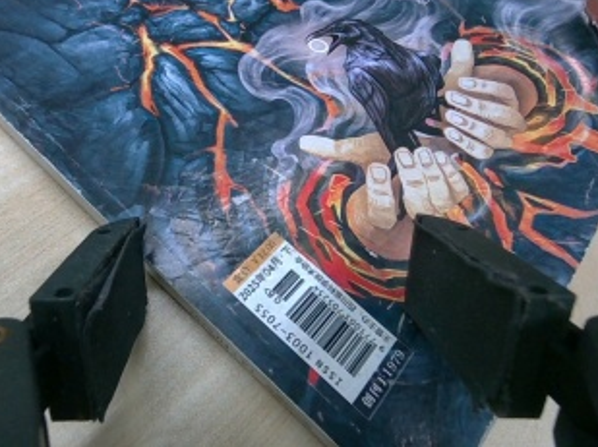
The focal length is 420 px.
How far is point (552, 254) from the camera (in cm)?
10.8
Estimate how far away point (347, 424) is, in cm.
8.2
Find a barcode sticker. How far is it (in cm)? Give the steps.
Location: (345, 345)
Opposite edges: (247, 259), (389, 384)
Apparent size = sqrt((389 - 247)^2 + (384 - 259)^2) = 189 px
Real size: about 4.0 cm
Depth = focal length * real size / apparent size = 420 * 4.0 / 189 = 8.9 cm
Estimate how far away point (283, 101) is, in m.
0.125
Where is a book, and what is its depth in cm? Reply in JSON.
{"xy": [268, 115], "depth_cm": 12.0}
